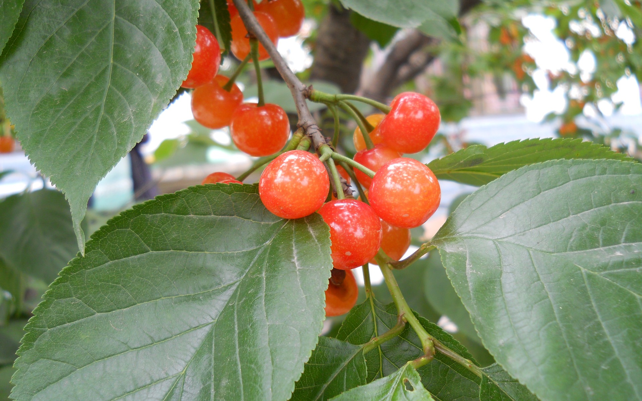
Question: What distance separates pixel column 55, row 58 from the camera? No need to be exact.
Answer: 0.17 metres

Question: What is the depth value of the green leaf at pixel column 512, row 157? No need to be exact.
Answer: 0.20 metres

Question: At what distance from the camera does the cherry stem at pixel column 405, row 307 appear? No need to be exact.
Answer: 0.19 metres

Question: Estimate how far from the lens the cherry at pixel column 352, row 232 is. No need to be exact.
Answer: 0.17 metres

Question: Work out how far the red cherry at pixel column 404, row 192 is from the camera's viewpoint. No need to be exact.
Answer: 0.18 metres

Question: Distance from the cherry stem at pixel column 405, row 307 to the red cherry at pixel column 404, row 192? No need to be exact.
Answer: 0.04 metres

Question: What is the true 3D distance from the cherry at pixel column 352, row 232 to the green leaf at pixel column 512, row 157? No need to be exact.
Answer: 0.06 metres

